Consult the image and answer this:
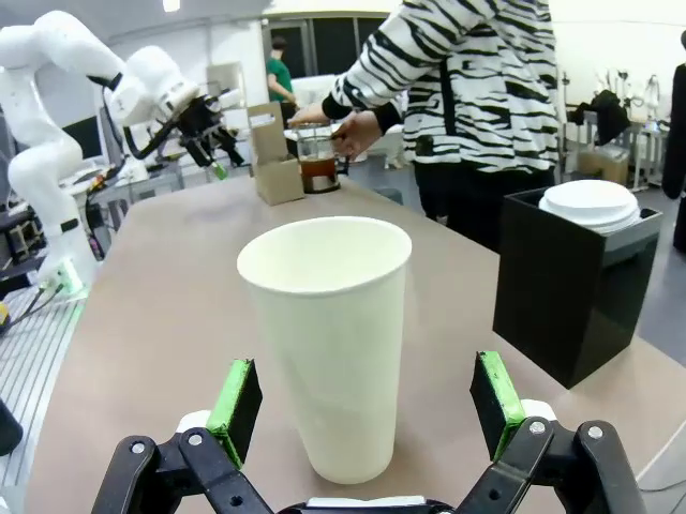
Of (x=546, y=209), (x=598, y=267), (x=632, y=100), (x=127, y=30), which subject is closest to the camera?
(x=598, y=267)

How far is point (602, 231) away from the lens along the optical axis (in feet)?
0.808

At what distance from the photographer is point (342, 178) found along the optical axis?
39.74 inches

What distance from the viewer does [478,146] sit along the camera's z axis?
0.641 m

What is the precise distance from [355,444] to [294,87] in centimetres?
537.7

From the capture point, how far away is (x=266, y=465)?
258 millimetres

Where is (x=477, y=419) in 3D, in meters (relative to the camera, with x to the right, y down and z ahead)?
(0.105, 0.120, 0.277)

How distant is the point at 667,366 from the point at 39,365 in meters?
0.984

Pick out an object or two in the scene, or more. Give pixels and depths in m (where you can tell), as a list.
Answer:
- glass jug (318, 161)
- open white cup (327, 343): 0.167 m

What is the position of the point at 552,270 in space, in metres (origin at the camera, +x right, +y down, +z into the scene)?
(0.167, 0.003, 0.281)

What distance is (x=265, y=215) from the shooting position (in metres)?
0.788

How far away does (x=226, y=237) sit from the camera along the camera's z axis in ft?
2.317

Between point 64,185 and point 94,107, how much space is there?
4.015 m

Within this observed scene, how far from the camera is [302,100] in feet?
16.474

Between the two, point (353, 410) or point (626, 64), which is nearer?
point (353, 410)

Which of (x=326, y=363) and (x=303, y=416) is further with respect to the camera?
(x=303, y=416)

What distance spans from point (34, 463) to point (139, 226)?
696mm

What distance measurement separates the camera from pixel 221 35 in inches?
215.48
